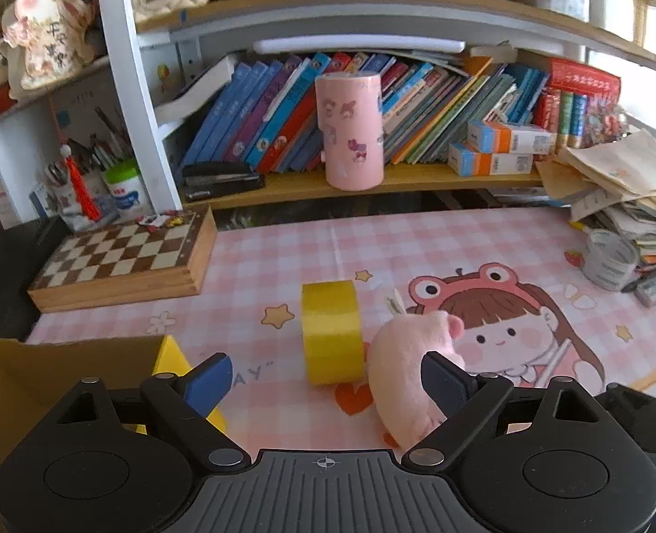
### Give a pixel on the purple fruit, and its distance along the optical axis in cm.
I can't see the purple fruit here.

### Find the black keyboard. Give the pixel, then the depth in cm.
I can't tell, because I don't see any black keyboard.

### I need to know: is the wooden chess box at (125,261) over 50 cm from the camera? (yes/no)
No.

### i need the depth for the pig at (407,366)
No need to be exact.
22 cm.

